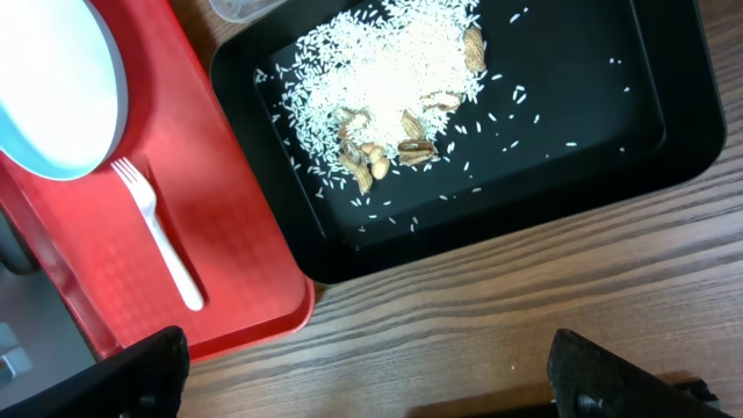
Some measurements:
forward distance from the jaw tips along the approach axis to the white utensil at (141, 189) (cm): 24.9
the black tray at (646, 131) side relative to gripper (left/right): right
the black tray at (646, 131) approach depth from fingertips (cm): 16.1
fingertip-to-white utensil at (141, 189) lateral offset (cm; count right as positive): -21.2
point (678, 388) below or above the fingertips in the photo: below
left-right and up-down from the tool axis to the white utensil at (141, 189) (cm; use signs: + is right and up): [-21.2, -5.7]
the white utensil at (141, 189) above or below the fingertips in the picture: above
